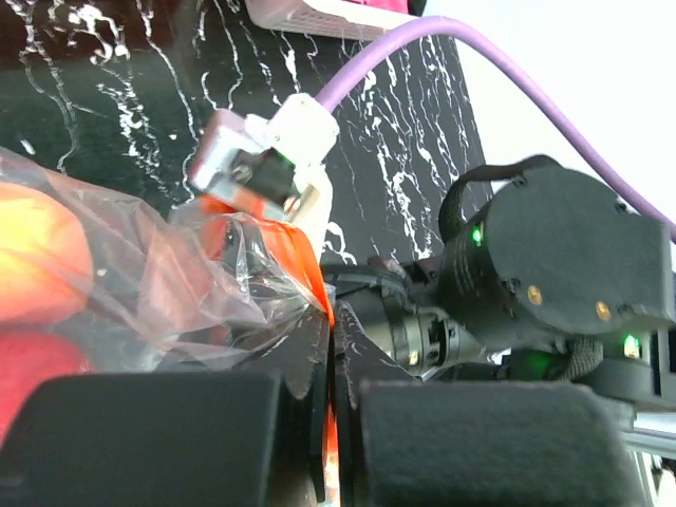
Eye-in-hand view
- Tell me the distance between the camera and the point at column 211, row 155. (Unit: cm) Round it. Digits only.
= 14
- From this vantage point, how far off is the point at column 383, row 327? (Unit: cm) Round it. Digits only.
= 18
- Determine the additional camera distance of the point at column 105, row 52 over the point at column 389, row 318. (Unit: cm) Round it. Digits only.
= 13
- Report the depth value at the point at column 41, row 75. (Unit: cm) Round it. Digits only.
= 28
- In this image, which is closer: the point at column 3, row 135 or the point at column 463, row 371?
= point at column 3, row 135
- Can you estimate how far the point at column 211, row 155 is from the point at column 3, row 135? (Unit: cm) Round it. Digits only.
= 22
